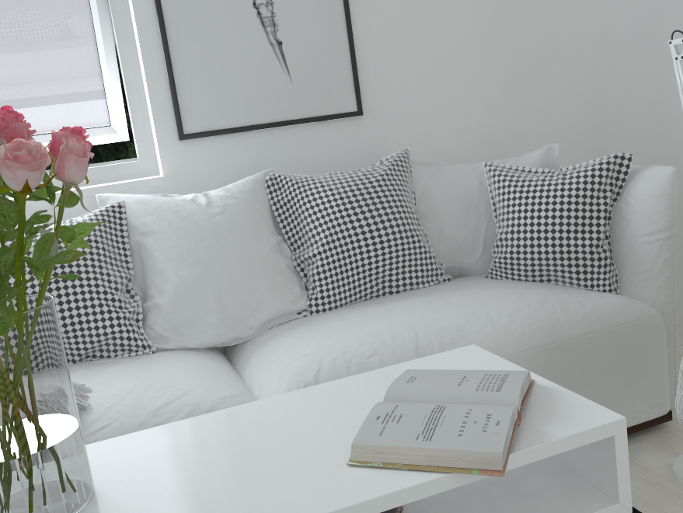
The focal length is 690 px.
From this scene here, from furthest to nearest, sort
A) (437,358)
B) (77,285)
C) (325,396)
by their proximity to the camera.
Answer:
(77,285)
(437,358)
(325,396)

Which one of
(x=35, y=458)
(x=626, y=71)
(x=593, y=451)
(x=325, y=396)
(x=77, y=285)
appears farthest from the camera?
(x=626, y=71)

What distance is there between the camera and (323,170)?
2.70 m

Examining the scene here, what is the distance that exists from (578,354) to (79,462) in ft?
4.44

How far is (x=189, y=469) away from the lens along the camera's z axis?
1.08m

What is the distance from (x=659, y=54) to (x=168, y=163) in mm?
1958

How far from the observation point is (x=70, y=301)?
6.29 feet

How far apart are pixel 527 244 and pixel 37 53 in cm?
195

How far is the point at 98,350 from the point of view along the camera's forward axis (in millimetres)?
1950

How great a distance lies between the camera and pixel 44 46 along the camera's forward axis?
261 centimetres

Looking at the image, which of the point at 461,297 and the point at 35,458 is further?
the point at 461,297

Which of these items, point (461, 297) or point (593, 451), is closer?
point (593, 451)

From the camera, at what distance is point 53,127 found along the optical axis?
2.81 meters

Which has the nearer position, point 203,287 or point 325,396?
point 325,396

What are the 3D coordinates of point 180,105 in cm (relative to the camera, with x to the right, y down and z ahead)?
(-58, -54, 247)

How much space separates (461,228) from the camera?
7.63ft

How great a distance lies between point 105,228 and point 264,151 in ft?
2.47

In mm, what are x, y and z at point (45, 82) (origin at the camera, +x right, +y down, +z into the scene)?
(-1165, -683, 2692)

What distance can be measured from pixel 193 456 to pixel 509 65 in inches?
91.3

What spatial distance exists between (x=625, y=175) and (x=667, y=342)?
19.9 inches

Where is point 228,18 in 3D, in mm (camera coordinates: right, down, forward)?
(-412, -864, 2488)

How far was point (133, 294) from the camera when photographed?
2029 millimetres

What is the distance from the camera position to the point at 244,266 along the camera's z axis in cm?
205
